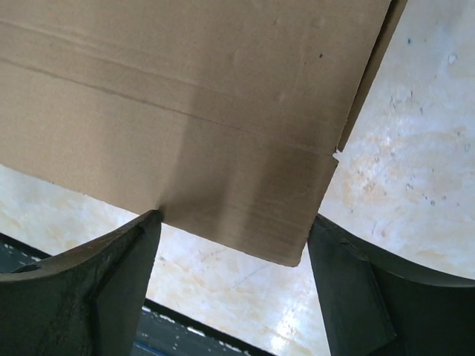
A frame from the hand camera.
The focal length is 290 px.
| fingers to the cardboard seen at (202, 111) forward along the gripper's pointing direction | 2.4 centimeters |
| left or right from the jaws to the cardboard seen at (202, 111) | left |
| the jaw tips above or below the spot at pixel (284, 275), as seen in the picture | above |
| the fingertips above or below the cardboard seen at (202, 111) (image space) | below |
